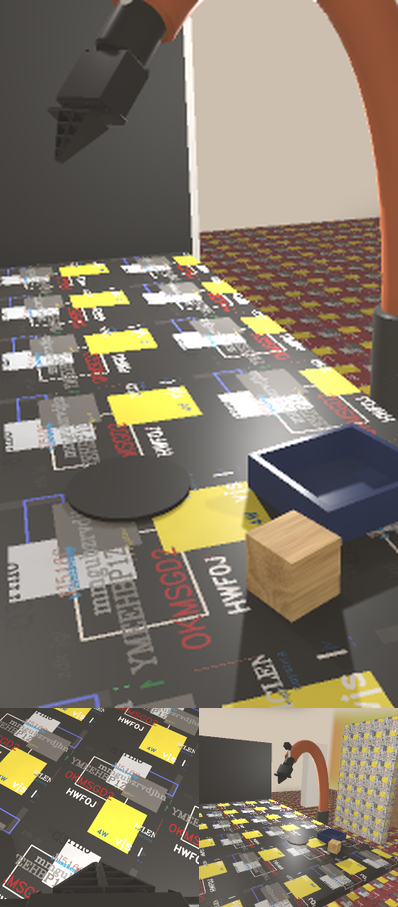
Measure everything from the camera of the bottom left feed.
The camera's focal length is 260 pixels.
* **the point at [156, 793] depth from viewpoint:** 49 cm
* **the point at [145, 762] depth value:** 52 cm
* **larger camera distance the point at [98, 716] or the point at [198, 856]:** the point at [98, 716]
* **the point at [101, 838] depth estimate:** 44 cm
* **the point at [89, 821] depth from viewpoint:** 45 cm
